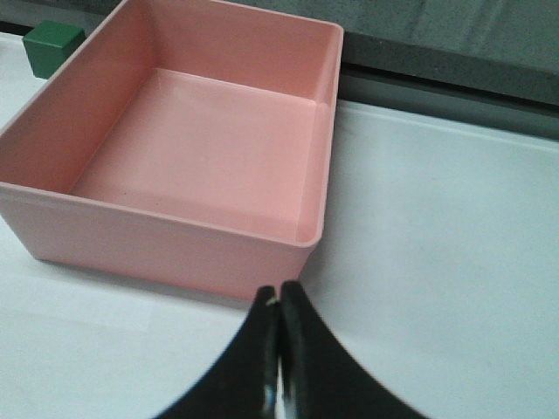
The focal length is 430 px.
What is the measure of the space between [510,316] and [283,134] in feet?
0.97

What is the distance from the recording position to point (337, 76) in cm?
42.1

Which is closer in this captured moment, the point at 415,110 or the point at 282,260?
the point at 282,260

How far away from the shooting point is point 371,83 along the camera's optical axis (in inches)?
22.01

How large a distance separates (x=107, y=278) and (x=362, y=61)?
38.1 cm

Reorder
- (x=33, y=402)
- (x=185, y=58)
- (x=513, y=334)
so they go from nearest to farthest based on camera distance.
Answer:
(x=33, y=402) → (x=513, y=334) → (x=185, y=58)

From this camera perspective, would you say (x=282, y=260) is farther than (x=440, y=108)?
No

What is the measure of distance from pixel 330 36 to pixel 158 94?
216 mm

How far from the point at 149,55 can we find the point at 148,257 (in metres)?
0.31

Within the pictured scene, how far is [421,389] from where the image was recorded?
1.091ft

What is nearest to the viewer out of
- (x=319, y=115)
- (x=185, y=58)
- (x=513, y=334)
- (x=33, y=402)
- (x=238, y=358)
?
(x=238, y=358)

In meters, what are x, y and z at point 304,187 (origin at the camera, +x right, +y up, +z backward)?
(0.029, 0.013, -0.455)

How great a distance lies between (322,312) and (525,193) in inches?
11.94

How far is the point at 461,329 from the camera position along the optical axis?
372 millimetres

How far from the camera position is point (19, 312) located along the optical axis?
1.076 feet

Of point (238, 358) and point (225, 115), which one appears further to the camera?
point (225, 115)

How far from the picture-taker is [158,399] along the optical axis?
0.30 meters

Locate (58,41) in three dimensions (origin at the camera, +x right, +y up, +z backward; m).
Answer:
(-0.245, 0.178, -0.489)

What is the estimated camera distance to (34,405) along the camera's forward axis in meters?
0.29

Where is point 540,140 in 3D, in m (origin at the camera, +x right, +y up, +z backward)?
(0.351, 0.078, -0.578)

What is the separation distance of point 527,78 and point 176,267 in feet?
1.52

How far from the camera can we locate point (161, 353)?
1.058 ft

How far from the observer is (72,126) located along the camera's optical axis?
1.293ft
